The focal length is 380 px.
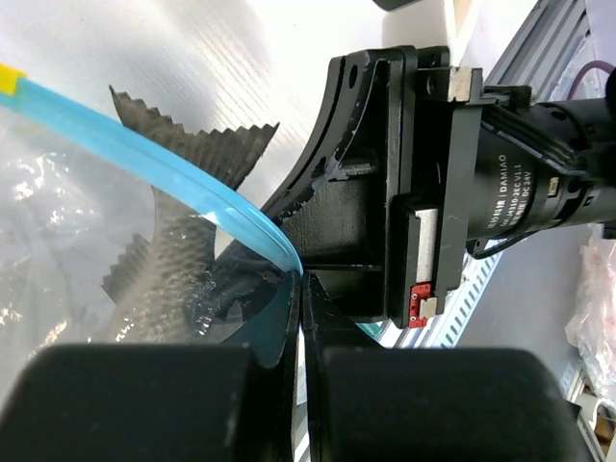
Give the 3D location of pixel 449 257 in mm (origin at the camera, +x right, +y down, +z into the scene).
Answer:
(50, 8, 134)

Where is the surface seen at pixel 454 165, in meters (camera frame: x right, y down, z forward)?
(0.046, -0.022, 0.119)

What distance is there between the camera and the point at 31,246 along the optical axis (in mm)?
183

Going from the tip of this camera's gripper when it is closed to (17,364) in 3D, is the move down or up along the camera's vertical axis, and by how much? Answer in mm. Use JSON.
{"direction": "down", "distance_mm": 45}

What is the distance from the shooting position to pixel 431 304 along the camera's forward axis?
141mm

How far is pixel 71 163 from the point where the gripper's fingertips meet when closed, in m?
0.133

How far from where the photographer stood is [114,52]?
18.9 centimetres

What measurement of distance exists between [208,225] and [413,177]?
7.7 centimetres

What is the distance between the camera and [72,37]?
0.585 feet

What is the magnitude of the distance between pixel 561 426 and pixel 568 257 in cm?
66.6

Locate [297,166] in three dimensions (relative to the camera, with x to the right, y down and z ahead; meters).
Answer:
(-0.005, -0.029, 0.159)

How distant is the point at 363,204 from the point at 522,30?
0.429m

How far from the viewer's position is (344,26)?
274 mm

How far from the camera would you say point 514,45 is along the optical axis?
1.388ft

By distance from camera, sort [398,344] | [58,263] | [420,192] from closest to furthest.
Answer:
[420,192] → [58,263] → [398,344]

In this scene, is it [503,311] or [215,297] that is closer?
[215,297]

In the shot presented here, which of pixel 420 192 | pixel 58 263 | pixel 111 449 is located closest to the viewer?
pixel 111 449

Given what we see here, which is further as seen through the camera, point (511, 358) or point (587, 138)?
point (587, 138)

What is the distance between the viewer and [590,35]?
0.537 metres

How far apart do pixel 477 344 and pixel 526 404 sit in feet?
1.507

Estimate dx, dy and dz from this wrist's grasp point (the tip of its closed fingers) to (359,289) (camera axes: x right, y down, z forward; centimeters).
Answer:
(2.3, 0.3, 0.7)

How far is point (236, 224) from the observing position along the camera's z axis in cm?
12.7

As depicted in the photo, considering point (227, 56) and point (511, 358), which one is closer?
point (511, 358)

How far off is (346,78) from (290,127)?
0.411 feet

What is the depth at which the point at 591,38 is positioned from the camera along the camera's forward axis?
538 mm

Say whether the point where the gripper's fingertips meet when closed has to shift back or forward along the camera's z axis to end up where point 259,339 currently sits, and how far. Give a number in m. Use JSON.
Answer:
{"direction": "back", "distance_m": 0.067}

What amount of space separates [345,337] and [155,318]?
3.69 inches
